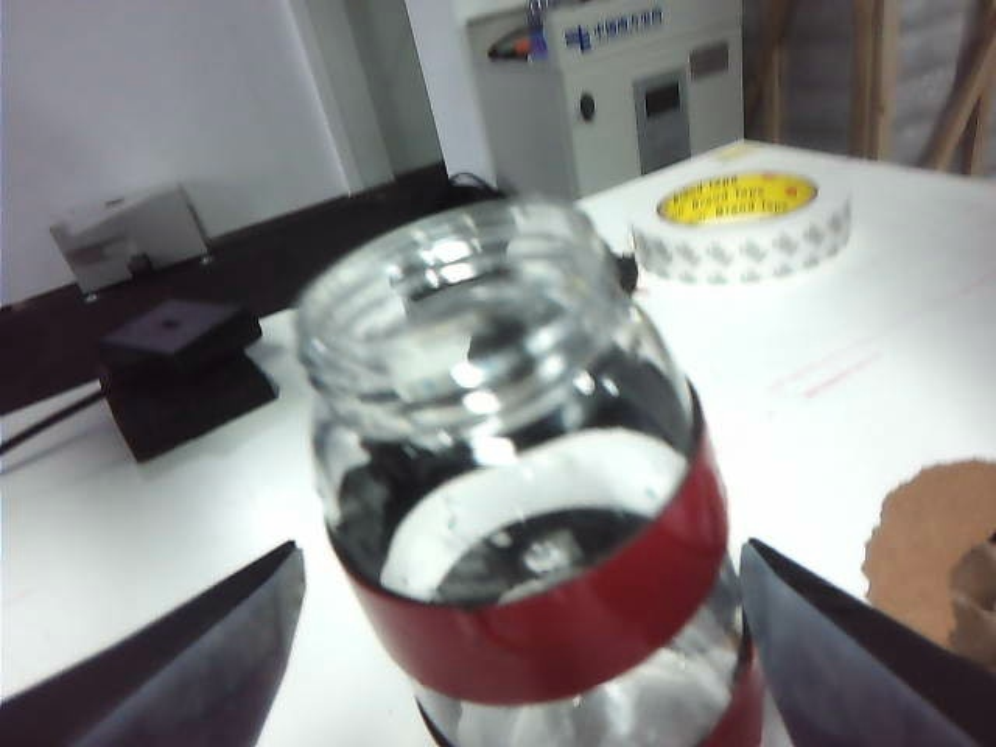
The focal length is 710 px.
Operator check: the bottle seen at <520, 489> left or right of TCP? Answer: For the bottle seen at <520, 489>, it's right.
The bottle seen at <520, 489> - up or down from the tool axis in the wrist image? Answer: Up, toward the bottle seen at <520, 489>.
